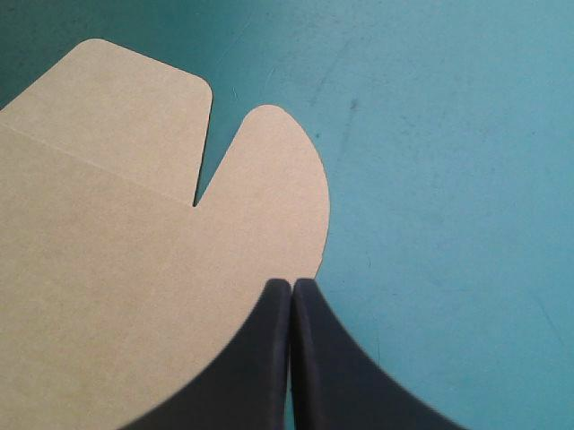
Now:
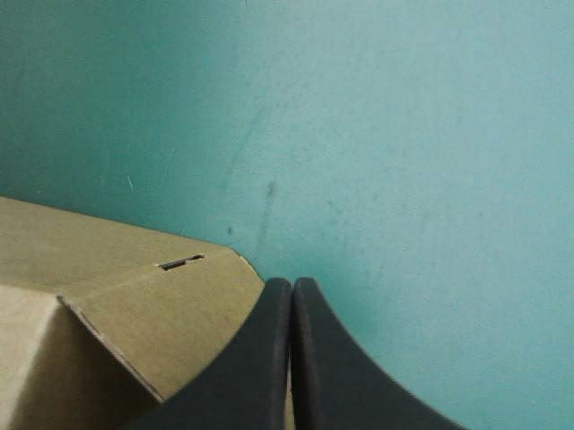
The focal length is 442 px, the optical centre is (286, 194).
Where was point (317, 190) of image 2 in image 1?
[393, 107]
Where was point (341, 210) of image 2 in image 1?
[413, 124]
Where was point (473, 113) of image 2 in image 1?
[526, 53]
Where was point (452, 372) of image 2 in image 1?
[508, 257]
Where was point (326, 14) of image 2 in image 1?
out of view
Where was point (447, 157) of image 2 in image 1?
[505, 86]
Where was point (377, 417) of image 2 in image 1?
on the gripper
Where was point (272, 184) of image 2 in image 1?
[355, 100]
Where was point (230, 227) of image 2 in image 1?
[317, 133]
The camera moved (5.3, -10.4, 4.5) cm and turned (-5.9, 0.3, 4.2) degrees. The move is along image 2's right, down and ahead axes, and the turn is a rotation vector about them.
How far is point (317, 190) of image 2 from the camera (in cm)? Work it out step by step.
Match in image 1: (393, 107)
Lens distortion: small
Corrected for the turn = (393, 107) rotated by (5.9, -0.3, -4.2) degrees = (385, 51)
Disparity in y = 51 − 190 = -139 px
Pixels from centre = 51 − 194 = -143 px
Depth = (focal length × move down − pixels from centre × move ahead) ÷ disparity = (442 × (-10.4) − (-143) × 4.5) ÷ (-139) = (-4596.8 − (-643.5)) ÷ (-139) = -3953.3 ÷ (-139) = 28.4 cm
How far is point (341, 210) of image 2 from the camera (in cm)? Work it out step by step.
Match in image 1: (413, 124)
Lens distortion: small
Corrected for the turn = (413, 124) rotated by (5.9, -0.3, -4.2) degrees = (406, 67)
Disparity in y = 67 − 210 = -143 px
Pixels from centre = 67 − 194 = -127 px
Depth = (focal length × move down − pixels from centre × move ahead) ÷ disparity = (442 × (-10.4) − (-127) × 4.5) ÷ (-143) = (-4596.8 − (-571.5)) ÷ (-143) = -4025.3 ÷ (-143) = 28.1 cm
